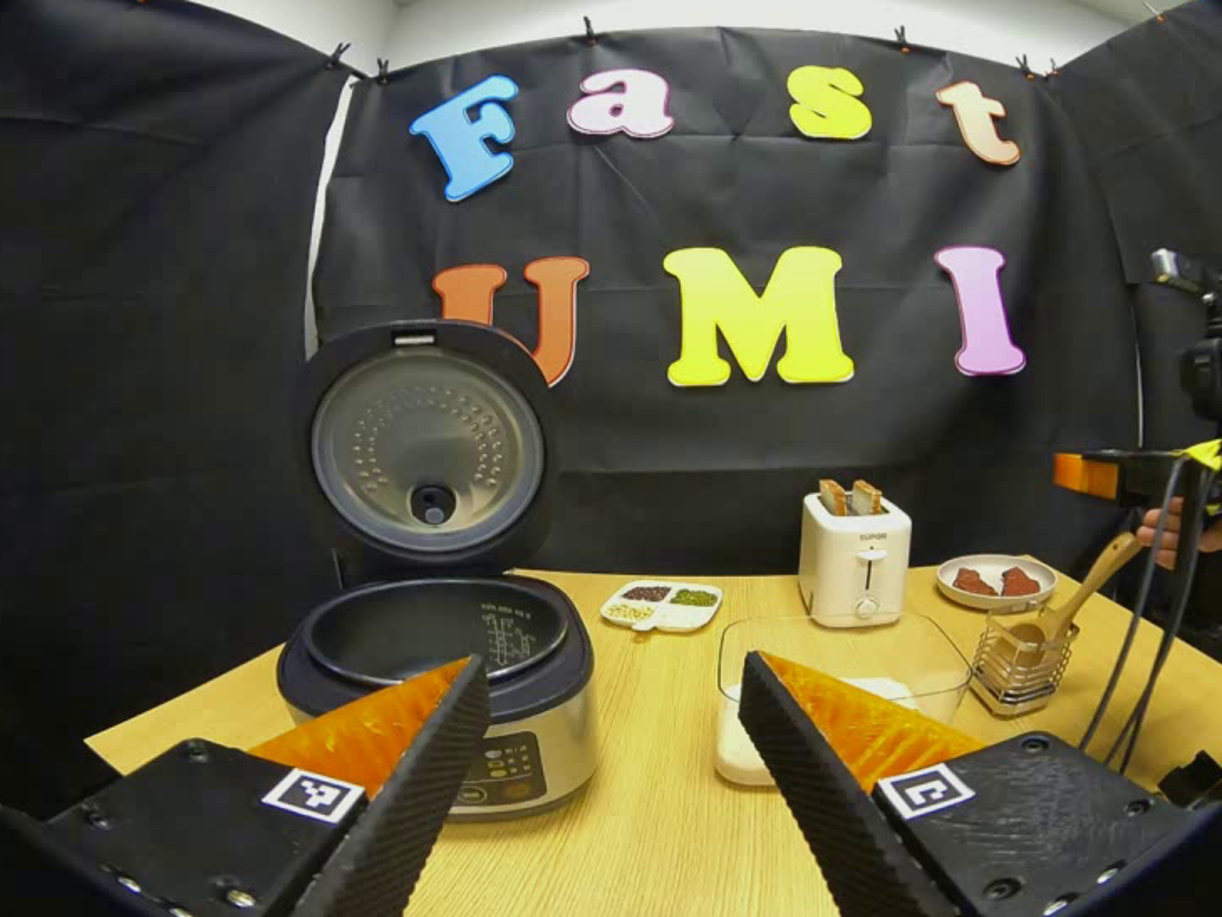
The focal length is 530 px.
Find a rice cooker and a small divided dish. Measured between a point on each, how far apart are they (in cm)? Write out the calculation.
Rice cooker: pixel (543, 713), depth ≈ 26.7 cm
Small divided dish: pixel (661, 604), depth ≈ 69.8 cm
Gap across the image ≈ 12.3 cm
Depth gap = 69.8 - 26.7 = 43.1 cm
Distance = sqrt(gap across the image^2 + depth gap^2) = sqrt(12.3^2 + 43.1^2) = 44.8 cm
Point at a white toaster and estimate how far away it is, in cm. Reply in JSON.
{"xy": [854, 557], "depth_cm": 56.8}
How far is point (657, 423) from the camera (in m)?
0.938
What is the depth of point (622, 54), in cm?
90.3
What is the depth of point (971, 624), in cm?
54.2
